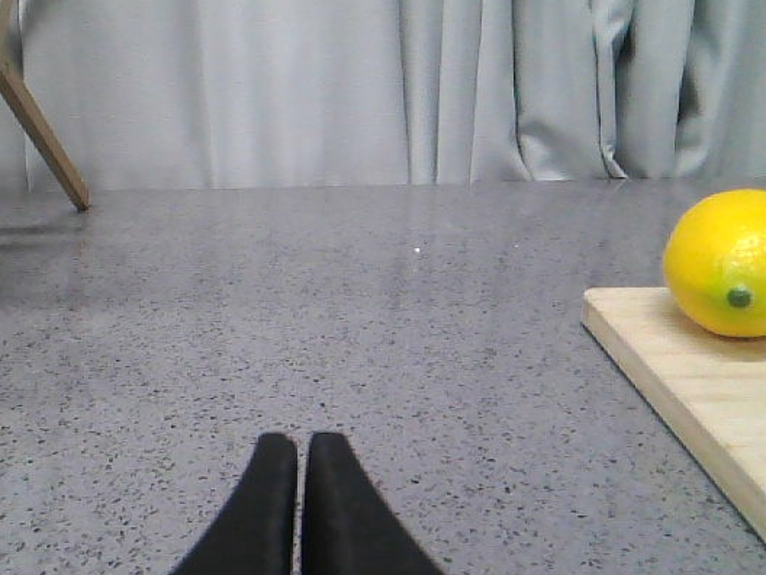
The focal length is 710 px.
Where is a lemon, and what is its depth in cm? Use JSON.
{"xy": [718, 262], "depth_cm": 30.2}
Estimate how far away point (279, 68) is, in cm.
66.5
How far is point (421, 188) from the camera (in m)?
0.683
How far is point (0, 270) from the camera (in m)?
0.498
